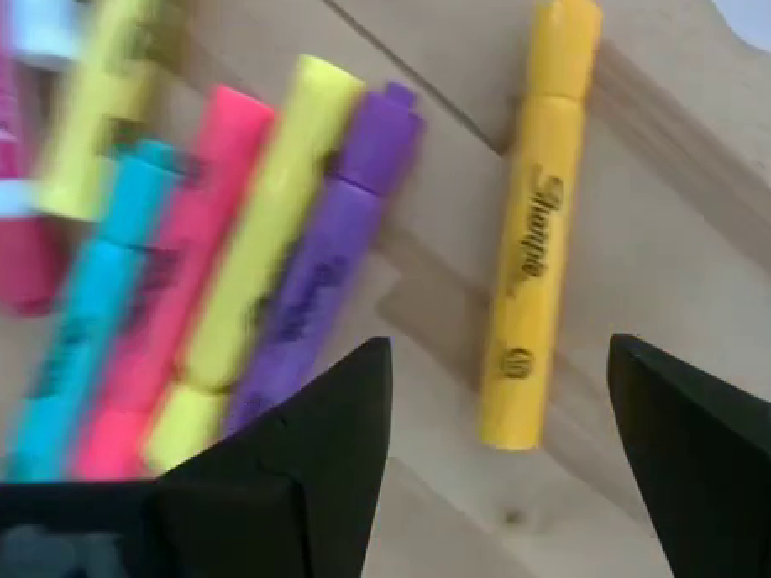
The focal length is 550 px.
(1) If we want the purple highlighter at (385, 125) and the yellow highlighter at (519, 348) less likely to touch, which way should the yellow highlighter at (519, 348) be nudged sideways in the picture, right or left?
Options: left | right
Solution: right
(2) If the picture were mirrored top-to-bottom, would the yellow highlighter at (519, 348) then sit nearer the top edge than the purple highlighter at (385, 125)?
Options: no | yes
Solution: yes
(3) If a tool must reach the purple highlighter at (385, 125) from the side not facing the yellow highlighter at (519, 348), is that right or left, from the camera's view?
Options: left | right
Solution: left
